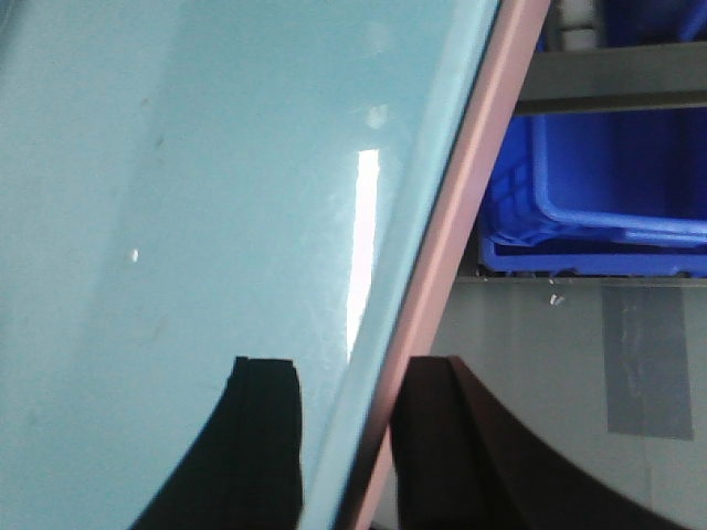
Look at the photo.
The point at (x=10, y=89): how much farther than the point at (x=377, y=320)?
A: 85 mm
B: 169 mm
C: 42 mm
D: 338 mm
A
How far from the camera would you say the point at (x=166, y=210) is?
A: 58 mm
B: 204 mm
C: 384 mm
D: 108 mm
B
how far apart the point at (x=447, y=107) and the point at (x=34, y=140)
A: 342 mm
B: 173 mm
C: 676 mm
B
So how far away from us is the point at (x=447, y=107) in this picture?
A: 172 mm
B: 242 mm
A
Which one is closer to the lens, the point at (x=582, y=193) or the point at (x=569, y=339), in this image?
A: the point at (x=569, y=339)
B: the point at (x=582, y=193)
B
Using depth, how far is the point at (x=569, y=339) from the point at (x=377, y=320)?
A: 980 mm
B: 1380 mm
A
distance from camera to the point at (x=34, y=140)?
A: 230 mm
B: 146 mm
A
